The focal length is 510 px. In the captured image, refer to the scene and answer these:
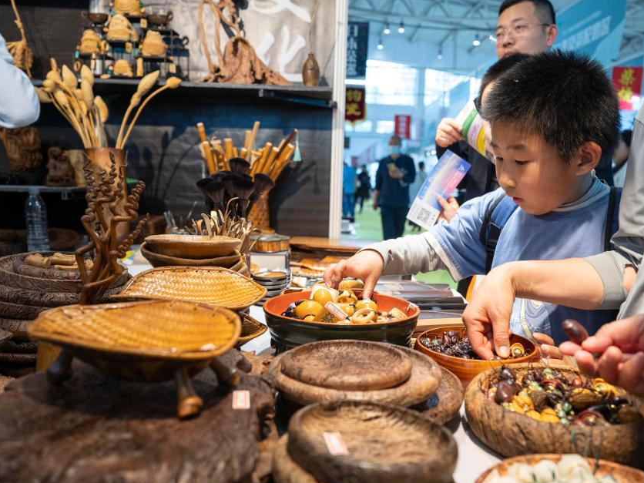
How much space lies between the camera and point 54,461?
59cm

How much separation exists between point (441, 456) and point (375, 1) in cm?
1578

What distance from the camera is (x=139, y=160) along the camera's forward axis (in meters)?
3.47

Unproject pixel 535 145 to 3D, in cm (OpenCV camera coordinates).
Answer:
(54, -25, 129)

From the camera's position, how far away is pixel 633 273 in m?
1.16

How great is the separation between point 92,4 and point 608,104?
3182mm

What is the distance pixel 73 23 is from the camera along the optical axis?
3322 mm

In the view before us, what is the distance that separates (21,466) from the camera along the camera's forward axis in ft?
1.93

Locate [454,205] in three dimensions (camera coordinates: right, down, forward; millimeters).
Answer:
(596, -163, 2298)

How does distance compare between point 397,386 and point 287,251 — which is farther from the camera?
point 287,251

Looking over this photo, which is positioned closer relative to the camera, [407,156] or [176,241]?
[176,241]

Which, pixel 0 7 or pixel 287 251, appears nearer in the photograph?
pixel 287 251

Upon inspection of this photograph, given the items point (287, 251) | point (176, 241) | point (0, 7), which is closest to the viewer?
point (176, 241)

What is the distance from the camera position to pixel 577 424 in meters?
0.77

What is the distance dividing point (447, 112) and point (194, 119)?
11.1 meters

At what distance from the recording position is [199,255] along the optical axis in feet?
4.46

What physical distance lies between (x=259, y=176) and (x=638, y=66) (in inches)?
274

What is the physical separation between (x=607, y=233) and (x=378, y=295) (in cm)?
65

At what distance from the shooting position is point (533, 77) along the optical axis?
130cm

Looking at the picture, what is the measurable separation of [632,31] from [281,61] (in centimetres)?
1015

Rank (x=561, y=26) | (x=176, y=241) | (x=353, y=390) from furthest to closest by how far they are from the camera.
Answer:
(x=561, y=26), (x=176, y=241), (x=353, y=390)

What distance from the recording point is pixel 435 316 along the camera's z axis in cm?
157

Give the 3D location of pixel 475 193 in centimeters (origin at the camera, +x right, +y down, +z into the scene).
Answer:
(81, -25, 268)
